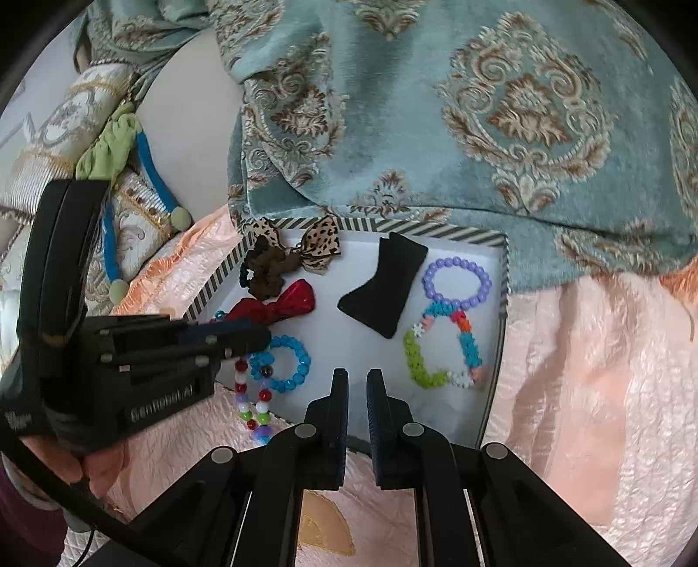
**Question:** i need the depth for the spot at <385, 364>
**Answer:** 22.1 cm

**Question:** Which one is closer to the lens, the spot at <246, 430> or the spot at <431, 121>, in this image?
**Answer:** the spot at <246, 430>

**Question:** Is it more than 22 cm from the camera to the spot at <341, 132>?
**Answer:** yes

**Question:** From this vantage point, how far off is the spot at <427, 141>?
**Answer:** 26.1 cm

